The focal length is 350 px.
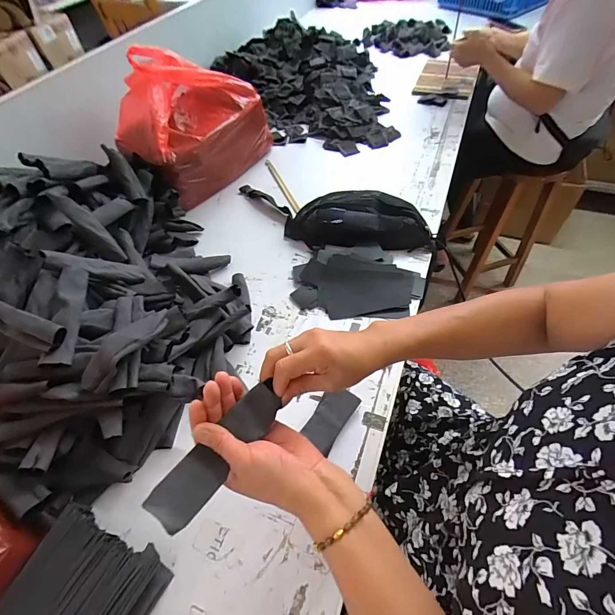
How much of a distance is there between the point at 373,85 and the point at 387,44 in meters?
0.25

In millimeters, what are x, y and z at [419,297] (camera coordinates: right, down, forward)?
(207, -18, 646)

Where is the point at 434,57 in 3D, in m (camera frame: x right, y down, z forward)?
(0.480, -0.950, 1.325)

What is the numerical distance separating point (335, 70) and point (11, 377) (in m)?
1.17

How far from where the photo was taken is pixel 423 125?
41.49 inches

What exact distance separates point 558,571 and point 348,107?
1.14 m

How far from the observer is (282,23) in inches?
46.28

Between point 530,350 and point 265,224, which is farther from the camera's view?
point 265,224

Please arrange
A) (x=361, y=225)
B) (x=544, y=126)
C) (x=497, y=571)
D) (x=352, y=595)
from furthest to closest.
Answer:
(x=544, y=126) > (x=361, y=225) > (x=352, y=595) > (x=497, y=571)

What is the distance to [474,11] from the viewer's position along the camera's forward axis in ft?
4.26

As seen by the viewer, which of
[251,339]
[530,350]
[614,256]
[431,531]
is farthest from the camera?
[614,256]

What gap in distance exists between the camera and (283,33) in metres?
1.17

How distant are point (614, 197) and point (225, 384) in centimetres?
214.8

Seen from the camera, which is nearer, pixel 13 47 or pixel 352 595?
pixel 352 595

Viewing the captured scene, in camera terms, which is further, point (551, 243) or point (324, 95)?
point (551, 243)

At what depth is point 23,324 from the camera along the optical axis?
1.438ft

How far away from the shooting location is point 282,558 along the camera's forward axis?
0.42 meters

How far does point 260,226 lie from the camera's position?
807 mm

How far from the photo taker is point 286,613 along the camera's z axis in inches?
15.28

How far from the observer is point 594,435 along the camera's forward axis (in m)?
0.23

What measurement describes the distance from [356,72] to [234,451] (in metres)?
1.22

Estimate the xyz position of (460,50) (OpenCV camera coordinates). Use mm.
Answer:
(412, -695, 943)

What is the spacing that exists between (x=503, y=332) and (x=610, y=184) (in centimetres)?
178.7
